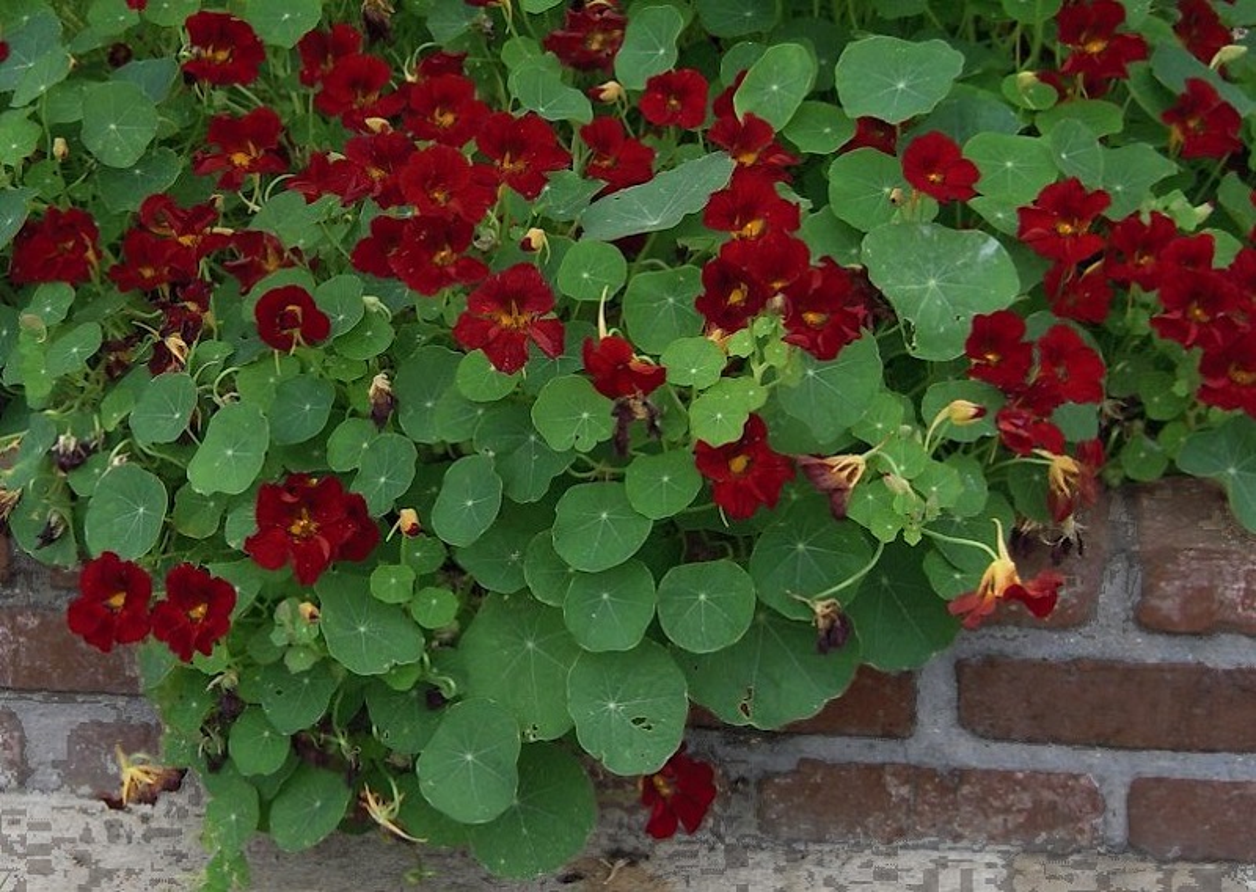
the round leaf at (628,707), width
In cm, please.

6.7 centimeters

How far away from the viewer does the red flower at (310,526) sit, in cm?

117.8 centimeters

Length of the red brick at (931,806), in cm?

20.1 centimeters

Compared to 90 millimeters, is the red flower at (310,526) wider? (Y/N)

N

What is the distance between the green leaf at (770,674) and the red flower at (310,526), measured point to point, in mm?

270 millimeters

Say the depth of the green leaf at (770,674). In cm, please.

117.1 centimeters

